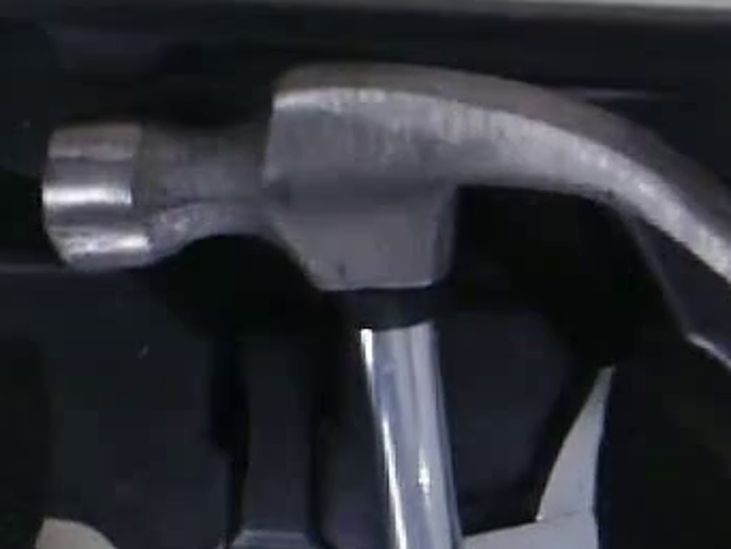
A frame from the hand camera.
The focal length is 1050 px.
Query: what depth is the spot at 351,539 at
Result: 18 cm.
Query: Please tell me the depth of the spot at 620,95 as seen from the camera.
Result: 15 cm.
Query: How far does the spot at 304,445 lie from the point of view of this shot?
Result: 18 cm.
